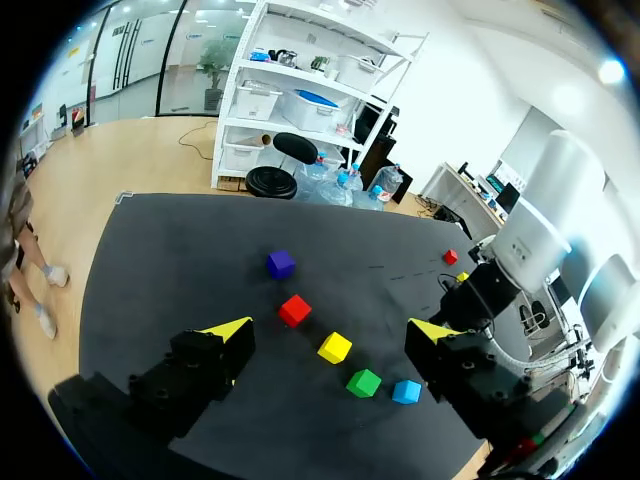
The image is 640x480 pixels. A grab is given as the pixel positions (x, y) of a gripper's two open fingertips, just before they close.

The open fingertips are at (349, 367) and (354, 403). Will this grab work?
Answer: Yes

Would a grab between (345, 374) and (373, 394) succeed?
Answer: Yes

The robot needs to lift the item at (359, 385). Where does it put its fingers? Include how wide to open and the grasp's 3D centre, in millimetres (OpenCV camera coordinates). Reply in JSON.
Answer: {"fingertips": [[337, 379], [380, 387]], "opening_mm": 71, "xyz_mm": [42, 193, 242]}

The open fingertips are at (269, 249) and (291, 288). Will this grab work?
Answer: Yes

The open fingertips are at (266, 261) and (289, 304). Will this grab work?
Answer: No

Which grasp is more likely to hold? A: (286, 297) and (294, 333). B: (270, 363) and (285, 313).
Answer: A

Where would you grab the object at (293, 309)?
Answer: [[279, 301], [306, 327]]

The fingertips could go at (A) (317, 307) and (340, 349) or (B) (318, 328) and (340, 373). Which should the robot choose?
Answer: B

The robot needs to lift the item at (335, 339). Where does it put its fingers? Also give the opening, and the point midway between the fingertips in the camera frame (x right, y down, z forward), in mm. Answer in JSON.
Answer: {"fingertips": [[315, 339], [346, 359]], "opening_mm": 53, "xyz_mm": [2, 145, 265]}

